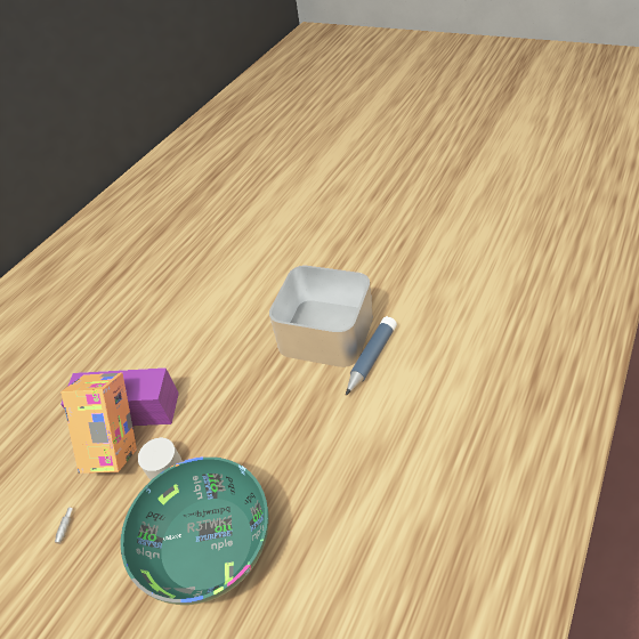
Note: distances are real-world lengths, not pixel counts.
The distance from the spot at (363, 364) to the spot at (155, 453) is 0.237 metres.
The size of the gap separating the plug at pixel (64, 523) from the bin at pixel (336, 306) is 0.273 metres.
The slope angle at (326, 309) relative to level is 1 degree.
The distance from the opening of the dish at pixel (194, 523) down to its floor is 0.041 metres.
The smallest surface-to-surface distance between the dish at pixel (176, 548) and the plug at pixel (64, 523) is 0.083 metres.
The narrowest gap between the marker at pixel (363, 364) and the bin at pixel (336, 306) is 0.004 metres.
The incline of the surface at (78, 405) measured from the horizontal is 58 degrees.
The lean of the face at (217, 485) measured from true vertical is 37 degrees.
